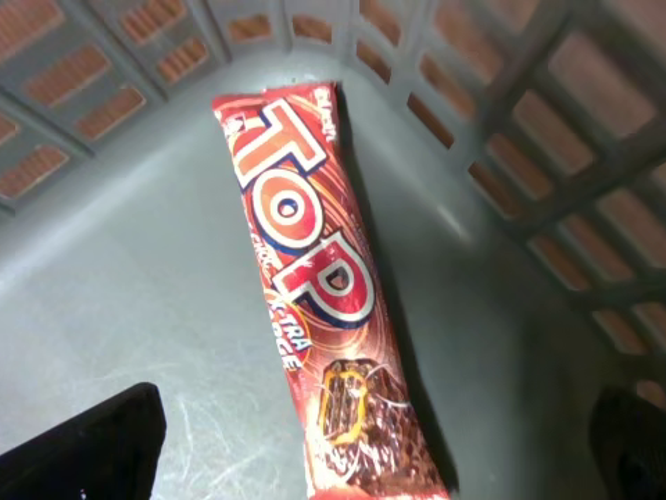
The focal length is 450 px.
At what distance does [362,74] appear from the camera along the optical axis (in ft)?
0.606

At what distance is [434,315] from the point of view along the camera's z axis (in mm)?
183

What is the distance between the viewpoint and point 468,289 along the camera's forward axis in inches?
7.24

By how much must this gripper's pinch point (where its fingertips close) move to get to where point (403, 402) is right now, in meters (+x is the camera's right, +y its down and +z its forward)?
(0.018, 0.023, 0.071)

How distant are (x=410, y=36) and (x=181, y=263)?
0.124 m

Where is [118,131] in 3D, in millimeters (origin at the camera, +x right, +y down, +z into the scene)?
(-83, -47, 184)

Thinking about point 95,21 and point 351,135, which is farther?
point 351,135

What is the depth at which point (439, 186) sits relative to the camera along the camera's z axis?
190 millimetres

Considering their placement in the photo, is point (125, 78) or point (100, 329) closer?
point (125, 78)

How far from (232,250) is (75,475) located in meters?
0.121

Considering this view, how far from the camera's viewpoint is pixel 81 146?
178mm

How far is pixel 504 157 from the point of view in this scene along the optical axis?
15.4cm

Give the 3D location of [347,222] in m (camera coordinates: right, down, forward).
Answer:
(0.006, -0.011, 0.178)

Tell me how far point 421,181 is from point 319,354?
0.275 ft

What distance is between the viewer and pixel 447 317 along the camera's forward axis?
0.600 ft

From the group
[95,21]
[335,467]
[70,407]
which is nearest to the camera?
[95,21]

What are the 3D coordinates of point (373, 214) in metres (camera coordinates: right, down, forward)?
(0.018, -0.015, 0.192)

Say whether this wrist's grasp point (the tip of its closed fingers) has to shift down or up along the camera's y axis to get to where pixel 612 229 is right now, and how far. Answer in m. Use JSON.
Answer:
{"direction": "up", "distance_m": 0.040}

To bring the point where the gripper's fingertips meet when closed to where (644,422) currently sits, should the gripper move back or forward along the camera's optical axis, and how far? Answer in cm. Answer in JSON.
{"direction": "back", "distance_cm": 2.2}

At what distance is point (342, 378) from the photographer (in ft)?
0.547

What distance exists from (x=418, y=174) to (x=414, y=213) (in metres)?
0.017

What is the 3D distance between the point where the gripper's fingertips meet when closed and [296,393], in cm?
8.2

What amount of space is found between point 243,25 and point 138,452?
0.485 feet

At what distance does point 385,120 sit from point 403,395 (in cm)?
11.2

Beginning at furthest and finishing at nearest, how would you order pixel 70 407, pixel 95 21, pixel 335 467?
1. pixel 70 407
2. pixel 335 467
3. pixel 95 21

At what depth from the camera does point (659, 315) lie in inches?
5.49
